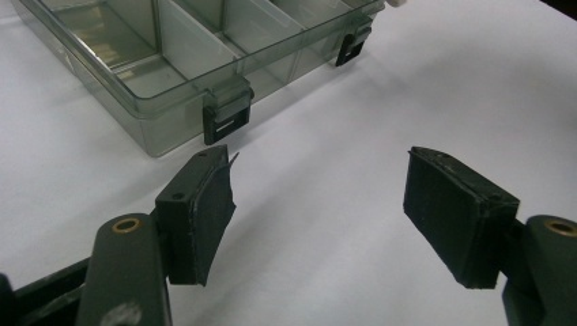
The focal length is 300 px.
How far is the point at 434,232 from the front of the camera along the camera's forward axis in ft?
0.24

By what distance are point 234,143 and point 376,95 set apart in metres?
0.11

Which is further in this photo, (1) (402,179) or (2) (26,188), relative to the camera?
(1) (402,179)

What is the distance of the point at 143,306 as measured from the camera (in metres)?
0.05

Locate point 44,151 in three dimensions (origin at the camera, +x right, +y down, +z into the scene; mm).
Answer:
(-107, -5, 129)

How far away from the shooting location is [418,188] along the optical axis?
7.8cm

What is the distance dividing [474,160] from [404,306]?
11.9 centimetres

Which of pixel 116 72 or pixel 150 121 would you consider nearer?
pixel 150 121

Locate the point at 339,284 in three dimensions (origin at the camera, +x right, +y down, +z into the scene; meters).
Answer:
(0.023, 0.054, 0.129)

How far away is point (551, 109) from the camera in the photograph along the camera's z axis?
26.1 centimetres

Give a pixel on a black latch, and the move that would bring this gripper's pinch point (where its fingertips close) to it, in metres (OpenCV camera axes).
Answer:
[226, 122], offset (-0.040, -0.026, 0.032)

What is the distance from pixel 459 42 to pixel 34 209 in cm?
35.1

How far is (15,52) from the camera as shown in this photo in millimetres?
154

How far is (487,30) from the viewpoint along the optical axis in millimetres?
323

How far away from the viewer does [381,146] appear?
18.3cm

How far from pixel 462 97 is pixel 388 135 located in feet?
0.32

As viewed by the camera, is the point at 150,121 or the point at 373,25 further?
the point at 373,25

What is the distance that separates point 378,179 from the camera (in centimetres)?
16.7
